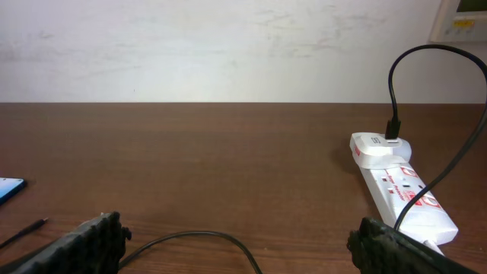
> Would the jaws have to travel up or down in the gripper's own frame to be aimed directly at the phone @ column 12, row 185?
down
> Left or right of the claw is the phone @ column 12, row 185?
left
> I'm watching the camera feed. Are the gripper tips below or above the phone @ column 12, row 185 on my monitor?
below
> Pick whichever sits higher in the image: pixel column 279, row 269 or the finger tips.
the finger tips
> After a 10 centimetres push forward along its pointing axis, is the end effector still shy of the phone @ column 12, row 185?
yes
